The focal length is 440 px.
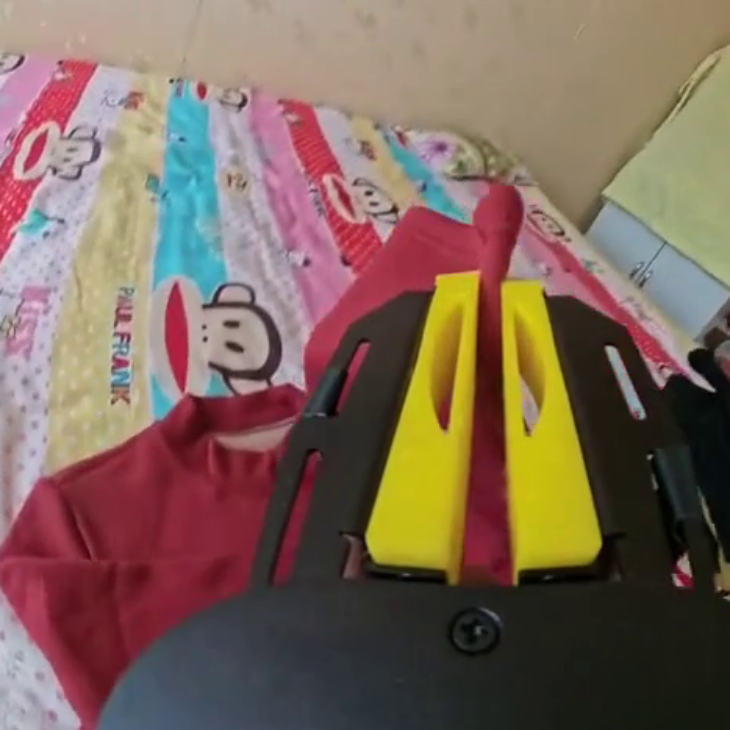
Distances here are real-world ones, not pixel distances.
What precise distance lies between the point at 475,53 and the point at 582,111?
0.689 m

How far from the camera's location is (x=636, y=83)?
5.167 feet

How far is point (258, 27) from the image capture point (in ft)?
3.621

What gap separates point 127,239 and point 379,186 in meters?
0.684

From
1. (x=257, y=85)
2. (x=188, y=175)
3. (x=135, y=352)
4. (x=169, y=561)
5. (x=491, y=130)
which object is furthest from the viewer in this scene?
(x=491, y=130)

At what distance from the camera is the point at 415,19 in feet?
3.900

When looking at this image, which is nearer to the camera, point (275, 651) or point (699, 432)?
point (275, 651)

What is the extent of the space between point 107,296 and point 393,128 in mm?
1248

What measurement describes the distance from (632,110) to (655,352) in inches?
60.82

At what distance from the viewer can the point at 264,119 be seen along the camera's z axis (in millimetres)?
1175

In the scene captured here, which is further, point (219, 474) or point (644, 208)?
point (644, 208)

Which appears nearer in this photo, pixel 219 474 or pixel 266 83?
pixel 219 474

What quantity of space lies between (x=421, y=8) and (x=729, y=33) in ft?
6.247

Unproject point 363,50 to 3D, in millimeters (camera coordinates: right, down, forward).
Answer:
(-64, -1022, 1247)

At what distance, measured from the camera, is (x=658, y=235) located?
6.187ft

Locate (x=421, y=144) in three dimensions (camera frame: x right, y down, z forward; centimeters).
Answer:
(16.9, -76.6, 141.9)

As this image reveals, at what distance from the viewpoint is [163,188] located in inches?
32.07

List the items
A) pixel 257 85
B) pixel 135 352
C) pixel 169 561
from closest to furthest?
pixel 169 561 < pixel 135 352 < pixel 257 85

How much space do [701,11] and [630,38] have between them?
0.529 meters

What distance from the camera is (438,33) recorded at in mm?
1245

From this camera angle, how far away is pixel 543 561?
63 mm

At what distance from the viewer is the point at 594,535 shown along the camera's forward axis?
0.205 ft

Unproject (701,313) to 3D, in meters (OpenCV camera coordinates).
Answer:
(1.674, -0.216, 1.776)
